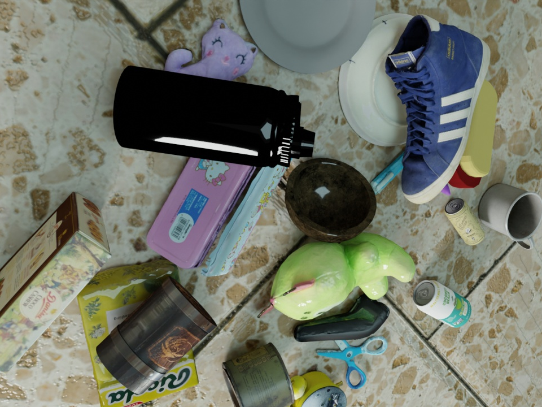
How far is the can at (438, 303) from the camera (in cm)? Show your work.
Edge pixels: (415, 287), (468, 319)
Actual size across the line of sight ≈ 10.4 cm
Apparent size = √((468 − 415)² + (319 − 287)²) = 62 px
Focal length ≈ 520 px
Distance = focal length × actual size ÷ apparent size = 520 × 10.4 ÷ 62 = 87.2 cm
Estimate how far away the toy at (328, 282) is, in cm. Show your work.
Edge pixels: (259, 313), (415, 267)
Actual size across the line of sight ≈ 22.5 cm
Apparent size = √((415 − 259)² + (313 − 267)²) = 163 px
Distance = focal length × actual size ÷ apparent size = 520 × 22.5 ÷ 163 = 71.8 cm
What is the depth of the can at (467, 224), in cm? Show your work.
Edge pixels: (450, 200), (479, 242)
Actual size across the line of sight ≈ 8.4 cm
Apparent size = √((479 − 450)² + (242 − 200)²) = 51 px
Distance = focal length × actual size ÷ apparent size = 520 × 8.4 ÷ 51 = 85.6 cm
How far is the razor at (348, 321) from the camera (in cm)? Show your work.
Edge pixels: (299, 341), (382, 303)
Actual size across the line of sight ≈ 14.0 cm
Apparent size = √((382 − 299)² + (341 − 303)²) = 91 px
Distance = focal length × actual size ÷ apparent size = 520 × 14.0 ÷ 91 = 80.0 cm
